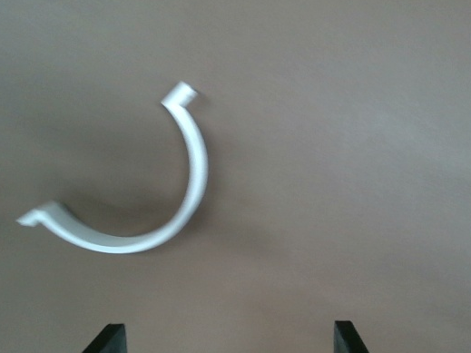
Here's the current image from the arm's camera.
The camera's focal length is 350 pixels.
how far do the fingers have to go forward to get to the white curved strip Answer: 6.2 inches.
Up or down from the gripper's aim in the wrist cam: how far to the white curved strip? Answer: 1.3 inches up.
What's the lateral misalignment of the white curved strip relative to the jaws? Answer: 6.8 inches to the left.
